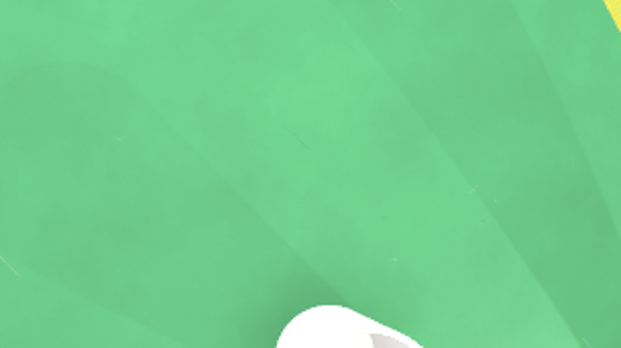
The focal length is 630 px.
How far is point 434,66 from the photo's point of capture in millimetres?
362

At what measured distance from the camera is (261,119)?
0.350 metres

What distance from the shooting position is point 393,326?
37.0 centimetres

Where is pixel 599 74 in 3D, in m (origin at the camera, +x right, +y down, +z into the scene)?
(0.188, -0.068, 0.380)

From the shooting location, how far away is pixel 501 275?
1.244 ft

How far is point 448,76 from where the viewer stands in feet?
1.195

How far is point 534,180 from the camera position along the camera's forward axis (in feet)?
1.239

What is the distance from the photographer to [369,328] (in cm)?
28.2

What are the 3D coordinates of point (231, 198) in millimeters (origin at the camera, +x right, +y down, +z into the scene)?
(-44, 13, 350)

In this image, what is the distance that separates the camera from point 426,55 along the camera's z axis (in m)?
0.361

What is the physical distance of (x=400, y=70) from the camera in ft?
1.179
